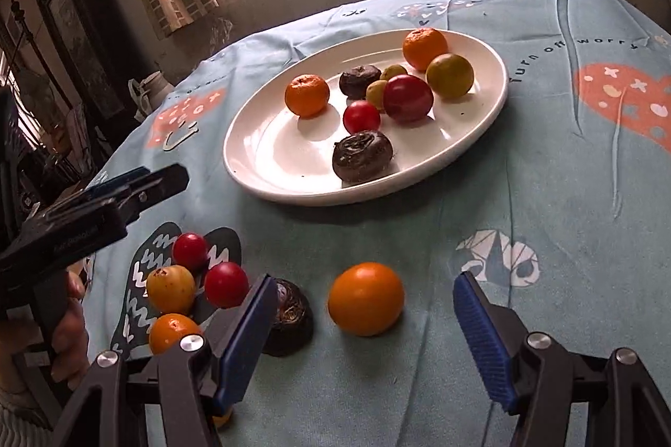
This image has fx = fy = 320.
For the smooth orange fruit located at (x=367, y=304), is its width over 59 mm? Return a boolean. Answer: false
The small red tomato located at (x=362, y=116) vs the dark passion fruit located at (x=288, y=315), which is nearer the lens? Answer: dark passion fruit
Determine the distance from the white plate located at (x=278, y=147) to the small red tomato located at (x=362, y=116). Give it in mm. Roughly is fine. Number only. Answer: 95
